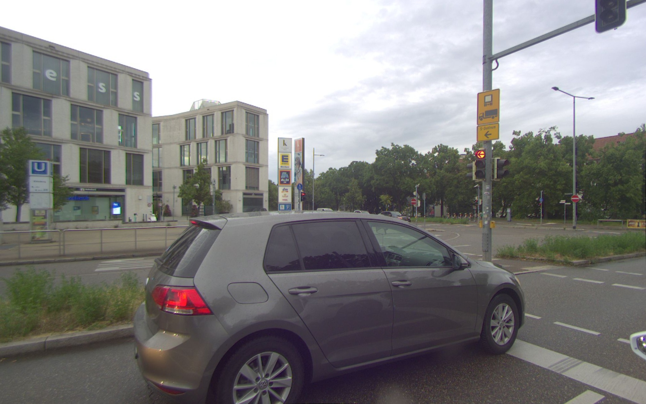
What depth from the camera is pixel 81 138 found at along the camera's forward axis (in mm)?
33016

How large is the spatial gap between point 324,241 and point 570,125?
34.0 metres

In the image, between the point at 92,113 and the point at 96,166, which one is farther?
the point at 96,166

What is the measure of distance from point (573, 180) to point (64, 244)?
204 feet

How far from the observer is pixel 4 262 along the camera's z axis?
10.1 meters

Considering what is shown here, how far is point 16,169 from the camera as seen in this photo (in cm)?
2029

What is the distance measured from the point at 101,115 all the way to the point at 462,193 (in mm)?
51827

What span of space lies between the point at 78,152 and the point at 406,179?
46.2 metres

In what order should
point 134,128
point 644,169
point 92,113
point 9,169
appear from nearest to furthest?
1. point 9,169
2. point 92,113
3. point 134,128
4. point 644,169

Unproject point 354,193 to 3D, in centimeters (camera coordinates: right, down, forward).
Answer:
(511, -182, 5882)

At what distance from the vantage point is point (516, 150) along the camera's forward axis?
5958 centimetres

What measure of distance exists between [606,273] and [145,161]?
134 feet

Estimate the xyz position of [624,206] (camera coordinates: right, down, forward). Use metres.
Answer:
(38.87, 0.20, 43.04)

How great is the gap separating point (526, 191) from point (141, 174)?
51.8m

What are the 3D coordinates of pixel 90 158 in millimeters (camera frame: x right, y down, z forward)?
(-26606, -5040, 37425)

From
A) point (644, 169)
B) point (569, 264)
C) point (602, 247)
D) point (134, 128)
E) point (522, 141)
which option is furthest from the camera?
point (522, 141)

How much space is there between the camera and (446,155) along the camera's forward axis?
242 feet

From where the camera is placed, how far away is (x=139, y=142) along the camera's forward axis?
37.2m

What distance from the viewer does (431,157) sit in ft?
203

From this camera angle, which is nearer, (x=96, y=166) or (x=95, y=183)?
(x=95, y=183)

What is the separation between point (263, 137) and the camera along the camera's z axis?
52410 millimetres

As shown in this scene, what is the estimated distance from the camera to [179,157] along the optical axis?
5509 centimetres
